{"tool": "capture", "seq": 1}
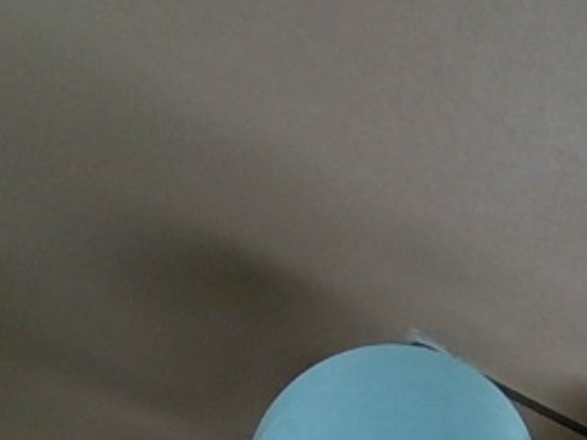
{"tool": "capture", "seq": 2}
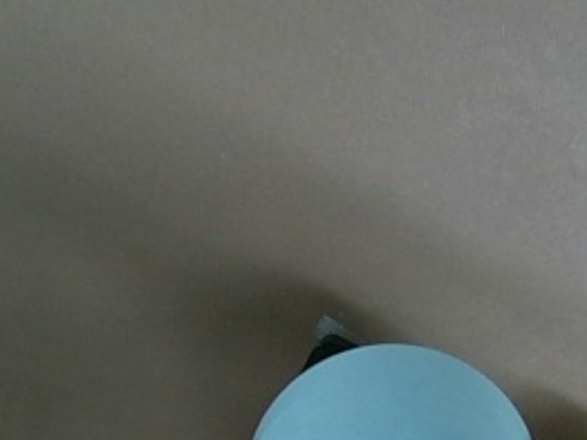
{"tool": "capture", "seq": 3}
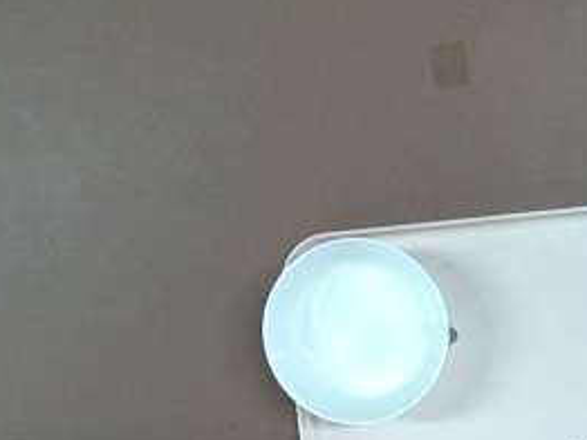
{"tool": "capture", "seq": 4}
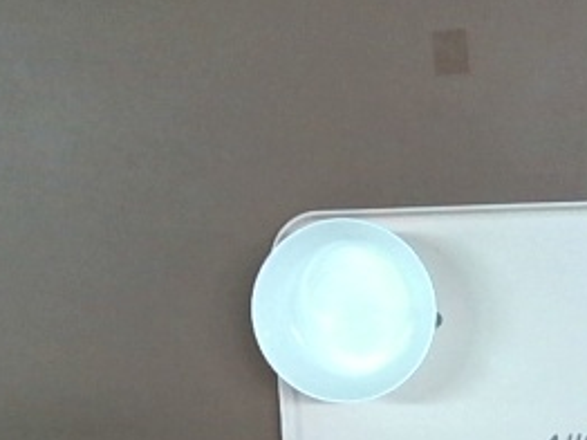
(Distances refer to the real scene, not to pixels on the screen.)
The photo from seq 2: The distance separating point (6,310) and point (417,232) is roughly 15.0 centimetres.
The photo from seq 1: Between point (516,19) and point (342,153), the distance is 9.0 centimetres.
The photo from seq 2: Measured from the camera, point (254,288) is 31.7 centimetres away.
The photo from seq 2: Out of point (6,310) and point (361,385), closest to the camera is point (361,385).
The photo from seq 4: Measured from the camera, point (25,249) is 65.1 centimetres away.
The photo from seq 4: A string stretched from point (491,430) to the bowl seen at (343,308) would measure 13.7 centimetres.
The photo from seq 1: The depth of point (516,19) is 36.1 centimetres.
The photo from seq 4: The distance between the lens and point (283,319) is 58.6 centimetres.
